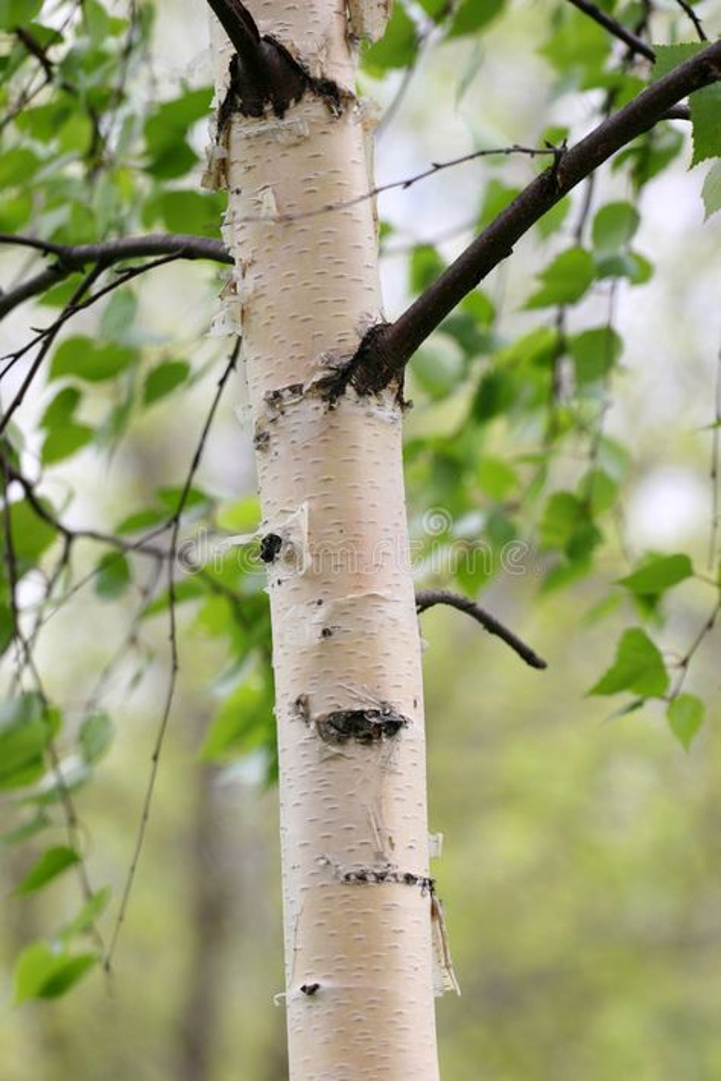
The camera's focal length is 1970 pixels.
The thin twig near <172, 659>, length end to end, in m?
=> It measures roughly 0.420 meters.
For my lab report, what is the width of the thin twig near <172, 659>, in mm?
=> roughly 3 millimeters
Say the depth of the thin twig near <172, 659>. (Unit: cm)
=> Estimated at 130.5 centimeters.
